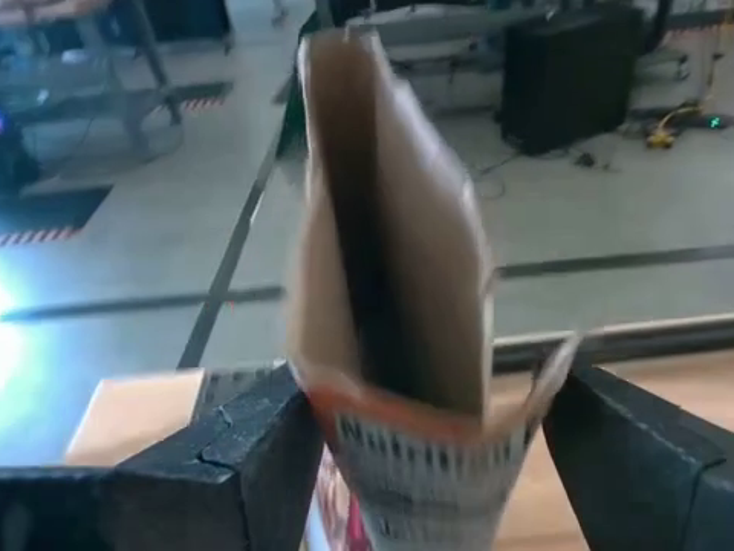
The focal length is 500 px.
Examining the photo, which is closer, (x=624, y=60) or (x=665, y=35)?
(x=624, y=60)

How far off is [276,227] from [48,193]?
60.29 inches

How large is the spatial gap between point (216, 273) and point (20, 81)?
78.65 inches

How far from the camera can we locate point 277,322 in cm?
174.2

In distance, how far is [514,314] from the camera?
1.594 m

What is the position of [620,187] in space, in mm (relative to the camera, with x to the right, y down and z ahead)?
(1086, -377, 2073)

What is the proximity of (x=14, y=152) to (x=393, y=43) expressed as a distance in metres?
2.267

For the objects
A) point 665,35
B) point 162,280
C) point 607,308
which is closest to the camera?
point 607,308

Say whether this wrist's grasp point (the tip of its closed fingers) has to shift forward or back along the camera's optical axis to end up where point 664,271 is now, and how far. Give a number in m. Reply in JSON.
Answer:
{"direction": "forward", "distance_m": 1.533}

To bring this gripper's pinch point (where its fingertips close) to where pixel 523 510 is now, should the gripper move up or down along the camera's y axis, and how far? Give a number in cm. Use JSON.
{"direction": "down", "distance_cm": 14.2}

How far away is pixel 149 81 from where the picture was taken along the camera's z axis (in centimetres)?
341.3

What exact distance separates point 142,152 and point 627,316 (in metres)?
2.782

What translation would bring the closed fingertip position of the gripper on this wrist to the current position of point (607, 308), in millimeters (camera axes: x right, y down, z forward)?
(761, 86, 1448)

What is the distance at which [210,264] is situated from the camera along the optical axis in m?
2.078

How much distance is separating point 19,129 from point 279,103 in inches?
61.34

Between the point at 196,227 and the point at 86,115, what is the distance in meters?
1.851

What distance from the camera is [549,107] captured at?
7.340 feet

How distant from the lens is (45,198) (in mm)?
2779

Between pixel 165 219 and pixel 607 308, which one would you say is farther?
pixel 165 219

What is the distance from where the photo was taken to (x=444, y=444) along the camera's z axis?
7.7cm

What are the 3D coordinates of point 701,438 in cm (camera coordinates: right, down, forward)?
(4.4, 2.2, 6.3)

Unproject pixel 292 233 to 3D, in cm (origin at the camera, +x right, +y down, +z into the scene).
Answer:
(-31.6, -18.0, 215.0)

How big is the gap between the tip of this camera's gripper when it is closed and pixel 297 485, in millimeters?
40

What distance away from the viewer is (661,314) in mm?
1499

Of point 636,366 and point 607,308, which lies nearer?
point 636,366

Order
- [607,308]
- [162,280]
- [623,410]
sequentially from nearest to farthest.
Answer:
[623,410] < [607,308] < [162,280]

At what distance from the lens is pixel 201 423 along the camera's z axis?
0.070 m
